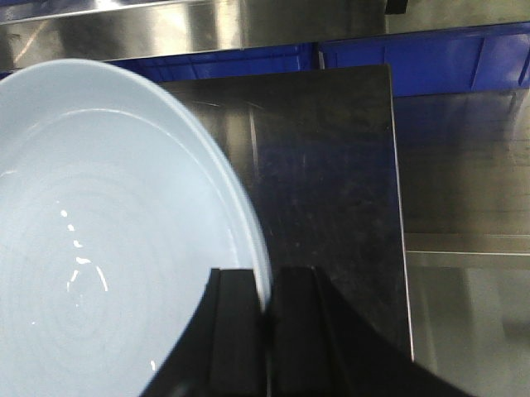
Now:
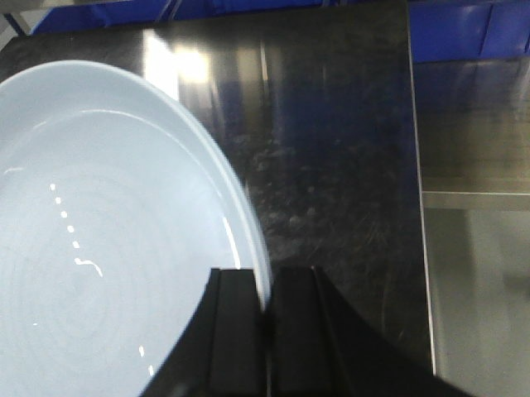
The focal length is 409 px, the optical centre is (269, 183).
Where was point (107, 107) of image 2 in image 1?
moved
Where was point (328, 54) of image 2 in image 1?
[301, 121]
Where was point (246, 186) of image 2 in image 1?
hidden
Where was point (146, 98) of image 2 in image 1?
moved
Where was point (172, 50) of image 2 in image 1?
hidden
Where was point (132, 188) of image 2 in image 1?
moved
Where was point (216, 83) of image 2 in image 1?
hidden
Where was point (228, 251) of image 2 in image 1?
moved
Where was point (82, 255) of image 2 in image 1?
moved
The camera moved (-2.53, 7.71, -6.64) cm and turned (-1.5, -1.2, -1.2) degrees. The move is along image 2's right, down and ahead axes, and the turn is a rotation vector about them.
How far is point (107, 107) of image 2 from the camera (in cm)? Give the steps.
In image 1: it moved, so can't triangulate
Depth by eye ≈ 15.1 cm
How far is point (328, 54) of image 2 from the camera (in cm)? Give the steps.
In image 1: (301, 121)
Lens distortion: small
Without the rotation = (301, 121) rotated by (1.5, 1.2, 1.2) degrees = (311, 111)
Disparity in y = 111 - 54 = 57 px
Pixels from centre = 111 - 183 = -72 px
Depth = (focal length · move down - pixels from centre · move ahead) / disparity = (409 · 7.71 - (-72) · (-6.64)) / 57 = (3153.39 - 478.08) / 57 = 2675.31 / 57 = 46.9 cm
